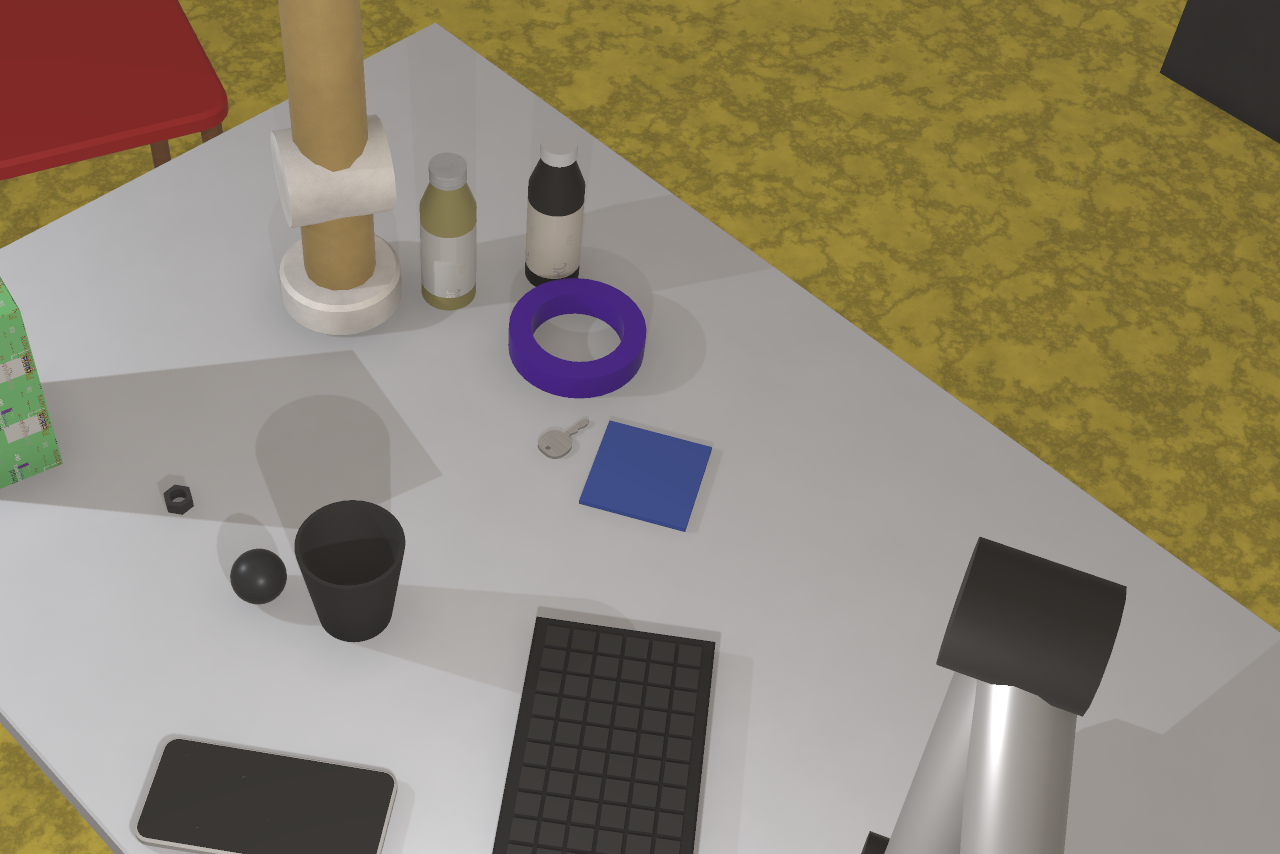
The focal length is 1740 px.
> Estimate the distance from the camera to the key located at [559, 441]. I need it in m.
1.37 metres
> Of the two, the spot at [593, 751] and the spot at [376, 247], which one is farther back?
the spot at [376, 247]
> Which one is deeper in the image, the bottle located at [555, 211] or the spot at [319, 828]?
the bottle located at [555, 211]
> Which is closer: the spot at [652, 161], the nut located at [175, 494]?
the nut located at [175, 494]
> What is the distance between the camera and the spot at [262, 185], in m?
1.53 metres
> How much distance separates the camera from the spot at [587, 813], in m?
1.15 metres
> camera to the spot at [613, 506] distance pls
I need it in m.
1.33 metres
